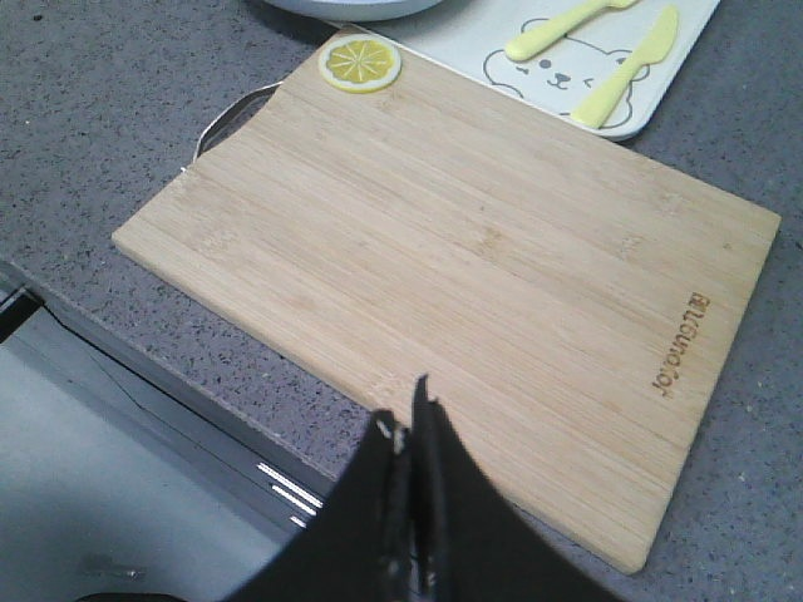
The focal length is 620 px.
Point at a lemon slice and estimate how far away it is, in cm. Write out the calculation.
Position in the image: (358, 62)
Edge pixels: (319, 63), (400, 63)
Apparent size = 400 - 319 = 81 px
Actual size ≈ 5.8 cm
Distance from the camera = focal length · actual size / apparent size = 620 · 5.8 / 81 = 44.4 cm
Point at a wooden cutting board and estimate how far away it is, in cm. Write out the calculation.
Position in the image: (399, 232)
Edge pixels: (259, 114), (708, 398)
Apparent size = √((708 - 259)² + (398 - 114)²) = 531 px
Actual size ≈ 32.1 cm
Distance from the camera = focal length · actual size / apparent size = 620 · 32.1 / 531 = 37.5 cm
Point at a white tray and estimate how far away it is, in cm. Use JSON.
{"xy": [461, 34], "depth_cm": 48.9}
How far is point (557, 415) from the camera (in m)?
0.312
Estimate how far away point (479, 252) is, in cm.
36.3
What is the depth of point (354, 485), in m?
0.086
